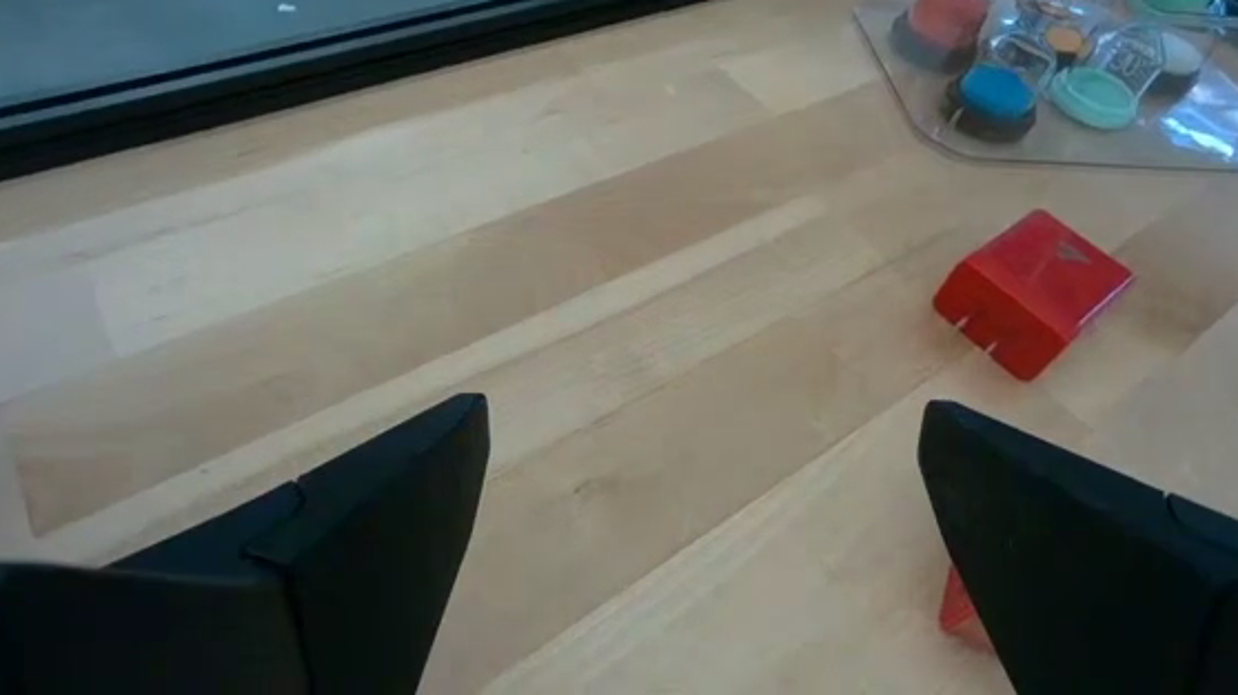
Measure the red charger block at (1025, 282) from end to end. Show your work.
Real size ≈ 4.4 cm
Edges: (985, 244), (1078, 333)
Apparent size = √((1078 - 985)² + (333 - 244)²) = 129 px
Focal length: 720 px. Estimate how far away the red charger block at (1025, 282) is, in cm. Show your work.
Distance = focal length · real size / apparent size = 720 · 4.4 / 129 = 24.6 cm
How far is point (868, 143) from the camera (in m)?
0.341
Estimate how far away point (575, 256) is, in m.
0.272
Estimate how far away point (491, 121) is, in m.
0.314
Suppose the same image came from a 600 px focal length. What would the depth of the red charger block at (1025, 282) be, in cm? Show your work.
Distance = focal length · real size / apparent size = 600 · 4.4 / 129 = 20.5 cm
